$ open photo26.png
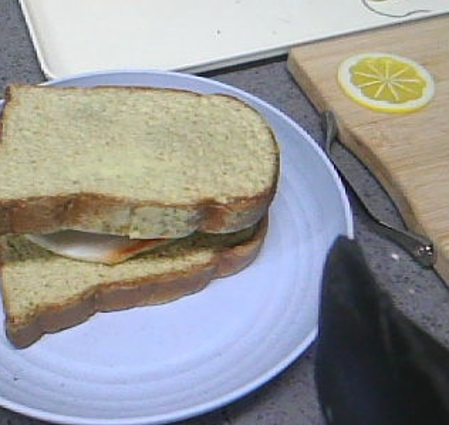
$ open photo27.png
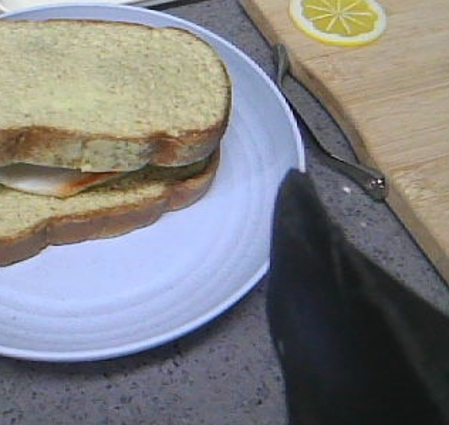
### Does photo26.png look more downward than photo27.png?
No.

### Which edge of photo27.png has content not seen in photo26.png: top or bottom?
Bottom.

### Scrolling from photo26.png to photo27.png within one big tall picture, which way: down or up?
Down.

